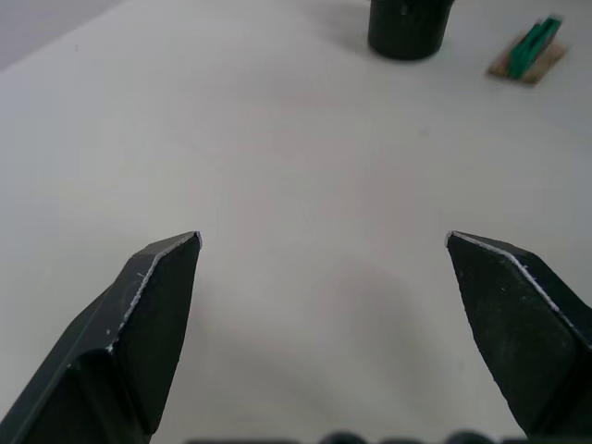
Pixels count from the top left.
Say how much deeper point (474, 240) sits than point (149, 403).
~2.3 cm
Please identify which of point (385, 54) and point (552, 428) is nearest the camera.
point (552, 428)
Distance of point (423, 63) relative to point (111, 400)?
~23.7 cm
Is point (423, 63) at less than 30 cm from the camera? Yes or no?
yes
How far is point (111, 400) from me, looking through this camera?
~6.0 cm
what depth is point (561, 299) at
~6.3 cm
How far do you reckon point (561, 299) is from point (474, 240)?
~2.8 cm
